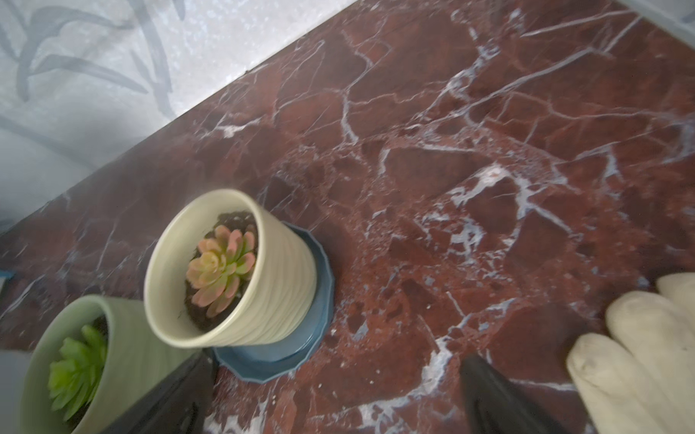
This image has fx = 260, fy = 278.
Prompt: Find the distance between the succulent @ (x=219, y=272) and the camera. Tell me briefly.
Response: Close to 18 centimetres.

Prompt: Find the distance between the cream pot @ (x=285, y=272) and the camera. Tell me briefly.
Response: Close to 18 centimetres.

Prompt: Find the distance between the point at (x=77, y=279) and the camera. Tell me briefly.
Response: Close to 37 centimetres.

